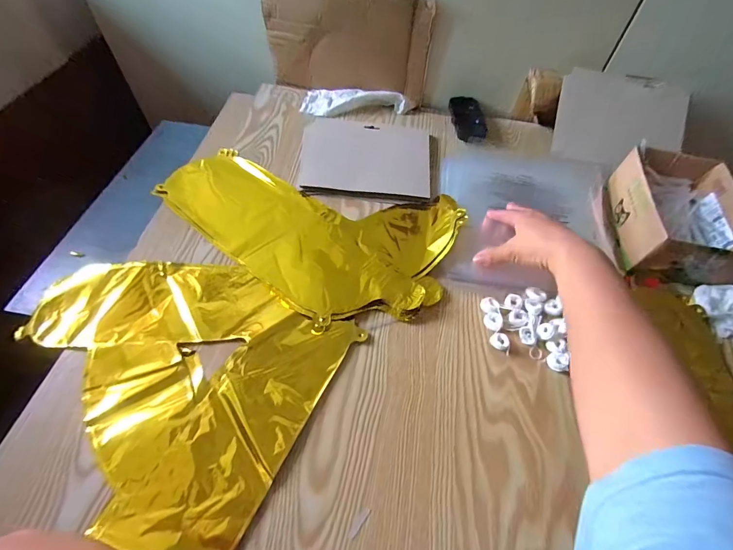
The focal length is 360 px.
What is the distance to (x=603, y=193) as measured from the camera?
0.574 meters

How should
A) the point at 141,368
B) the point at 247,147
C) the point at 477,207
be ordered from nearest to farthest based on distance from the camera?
the point at 141,368 < the point at 477,207 < the point at 247,147

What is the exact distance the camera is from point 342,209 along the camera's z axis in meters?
0.535

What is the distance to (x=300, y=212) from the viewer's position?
0.524m

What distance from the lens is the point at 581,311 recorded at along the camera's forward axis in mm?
308

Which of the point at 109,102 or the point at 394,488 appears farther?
the point at 109,102

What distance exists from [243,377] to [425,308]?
0.221m

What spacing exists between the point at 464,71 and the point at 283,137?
0.376 m

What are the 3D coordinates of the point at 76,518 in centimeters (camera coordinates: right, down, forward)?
(-24.9, 20.9, 31.2)

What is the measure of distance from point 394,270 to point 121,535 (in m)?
0.365

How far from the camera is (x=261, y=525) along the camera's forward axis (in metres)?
0.314

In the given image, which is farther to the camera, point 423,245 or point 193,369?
point 423,245

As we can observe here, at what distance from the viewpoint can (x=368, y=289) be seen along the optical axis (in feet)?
1.456

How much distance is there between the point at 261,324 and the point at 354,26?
1.728 ft

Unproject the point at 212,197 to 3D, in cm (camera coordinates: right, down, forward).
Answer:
(-22.6, -11.4, 53.1)

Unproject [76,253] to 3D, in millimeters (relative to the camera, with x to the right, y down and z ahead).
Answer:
(-391, -29, 490)

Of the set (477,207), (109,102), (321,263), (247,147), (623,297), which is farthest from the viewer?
(109,102)

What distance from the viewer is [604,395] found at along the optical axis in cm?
27.1

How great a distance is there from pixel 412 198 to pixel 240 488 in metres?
0.417

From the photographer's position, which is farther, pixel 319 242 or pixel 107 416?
pixel 319 242

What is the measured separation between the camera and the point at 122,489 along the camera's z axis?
0.322 meters

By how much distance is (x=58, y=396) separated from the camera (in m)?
0.365

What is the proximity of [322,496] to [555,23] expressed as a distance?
78.3cm
